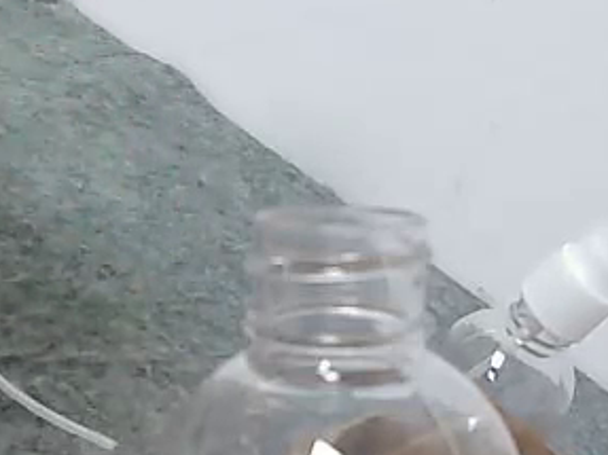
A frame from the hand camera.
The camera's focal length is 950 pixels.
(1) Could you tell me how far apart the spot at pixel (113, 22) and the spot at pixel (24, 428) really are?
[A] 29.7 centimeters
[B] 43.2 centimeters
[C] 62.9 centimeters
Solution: A
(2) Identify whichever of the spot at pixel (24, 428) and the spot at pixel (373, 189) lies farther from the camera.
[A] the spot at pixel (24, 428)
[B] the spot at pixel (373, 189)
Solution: B
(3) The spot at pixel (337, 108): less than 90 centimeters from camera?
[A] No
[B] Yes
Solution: B
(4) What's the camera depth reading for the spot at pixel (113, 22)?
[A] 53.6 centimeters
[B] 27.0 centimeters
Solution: A
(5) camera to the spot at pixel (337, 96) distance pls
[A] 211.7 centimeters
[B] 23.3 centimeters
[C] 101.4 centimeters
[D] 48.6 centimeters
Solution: D
